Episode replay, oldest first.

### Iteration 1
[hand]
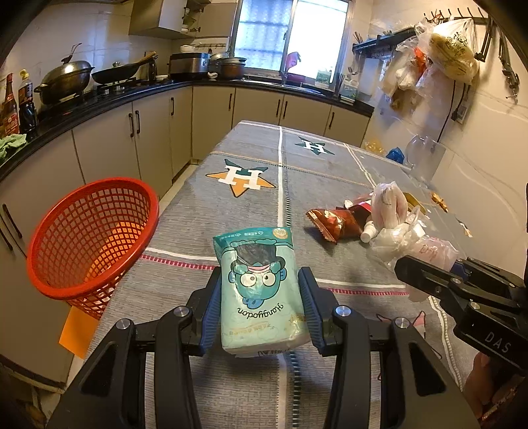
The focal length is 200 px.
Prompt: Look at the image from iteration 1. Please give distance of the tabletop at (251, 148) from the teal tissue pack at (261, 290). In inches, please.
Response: 13.7


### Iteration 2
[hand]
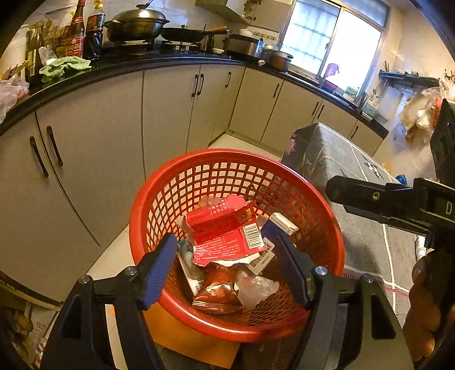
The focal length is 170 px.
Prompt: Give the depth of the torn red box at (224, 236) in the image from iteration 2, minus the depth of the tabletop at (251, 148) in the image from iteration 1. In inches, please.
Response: -7.4

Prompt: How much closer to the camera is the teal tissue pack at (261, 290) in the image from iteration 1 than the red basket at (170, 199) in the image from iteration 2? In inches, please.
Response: 3.5

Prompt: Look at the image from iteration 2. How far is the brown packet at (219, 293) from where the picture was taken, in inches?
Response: 5.7

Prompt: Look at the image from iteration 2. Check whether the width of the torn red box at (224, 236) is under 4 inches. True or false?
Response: True

